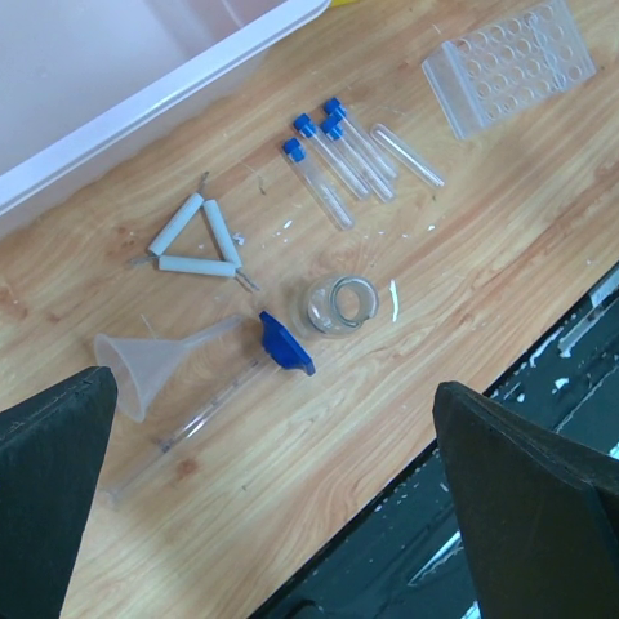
* **required lateral move for the pale triangle at pixel 195,240:** left
* **TCP to the pale triangle at pixel 195,240 along tool axis (centimetres):** 23
* **lateral gap to the blue-capped vials at pixel 343,148 (centimetres):** 5 to the right
* **tool tip to the blue-capped vials at pixel 343,148 along axis (centimetres):** 31
